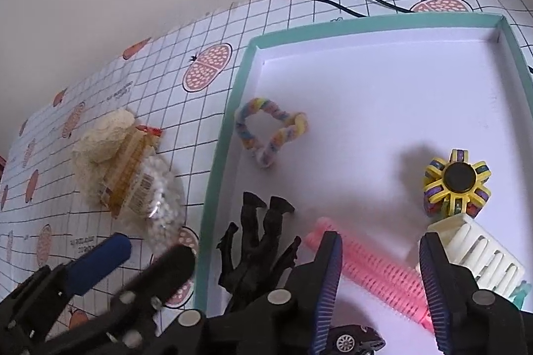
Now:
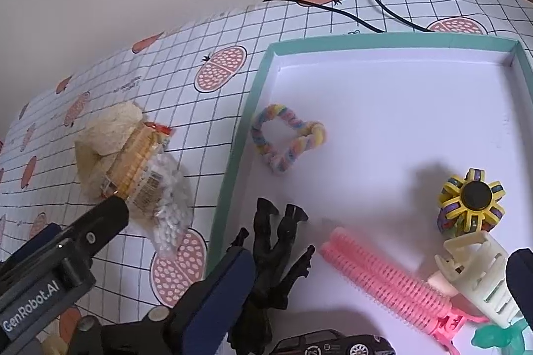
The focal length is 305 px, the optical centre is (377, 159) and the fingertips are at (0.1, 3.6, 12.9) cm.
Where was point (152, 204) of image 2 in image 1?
[145, 206]
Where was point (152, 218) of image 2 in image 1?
[146, 220]
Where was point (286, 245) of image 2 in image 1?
[273, 238]
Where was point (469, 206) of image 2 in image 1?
[452, 189]
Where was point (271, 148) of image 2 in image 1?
[256, 141]
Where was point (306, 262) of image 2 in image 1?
[292, 253]
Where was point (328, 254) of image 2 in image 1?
[313, 244]
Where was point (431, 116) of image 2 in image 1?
[416, 98]
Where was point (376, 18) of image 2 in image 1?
[359, 3]
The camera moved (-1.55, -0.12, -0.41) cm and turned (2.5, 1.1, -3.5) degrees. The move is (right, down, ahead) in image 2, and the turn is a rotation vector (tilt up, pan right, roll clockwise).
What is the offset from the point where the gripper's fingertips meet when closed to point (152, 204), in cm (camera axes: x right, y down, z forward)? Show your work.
Same point in image 1: (145, 206)
Lens distortion: too large to triangulate
Estimated depth ≈ 18.2 cm
Right of the camera ≈ -17.0 cm
Down from the camera ≈ 3.4 cm
From the fingertips = (right, down, depth) - fingertips = (-17.0, 3.4, 18.2) - (0.1, 3.6, 12.9) = (-17.1, -0.2, 5.3) cm
Would the fingertips close on that exact spot? no
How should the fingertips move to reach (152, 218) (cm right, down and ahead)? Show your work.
Same point in image 1: (146, 220)
Lens distortion: too large to triangulate
Estimated depth ≈ 17.9 cm
Right of the camera ≈ -16.8 cm
Down from the camera ≈ 4.4 cm
From the fingertips = (right, down, depth) - fingertips = (-16.8, 4.4, 17.9) - (0.1, 3.6, 12.9) = (-16.9, 0.8, 5.0) cm
Would the fingertips close on that exact spot? no
